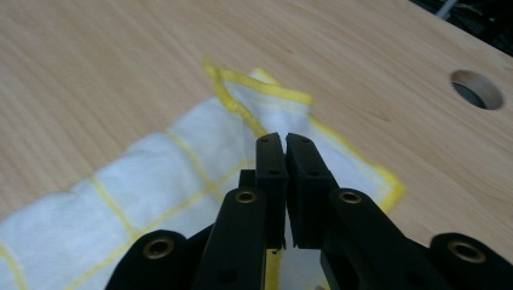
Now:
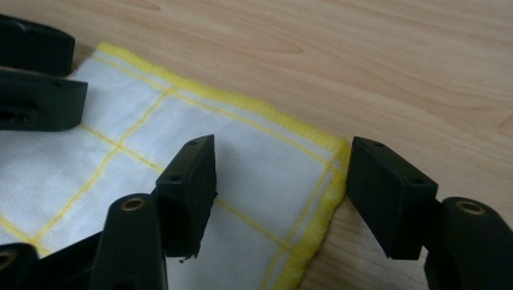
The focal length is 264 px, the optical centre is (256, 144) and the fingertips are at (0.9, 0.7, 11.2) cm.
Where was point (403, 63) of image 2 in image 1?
[455, 152]
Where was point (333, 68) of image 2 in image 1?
[408, 139]
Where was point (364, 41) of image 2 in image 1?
[432, 128]
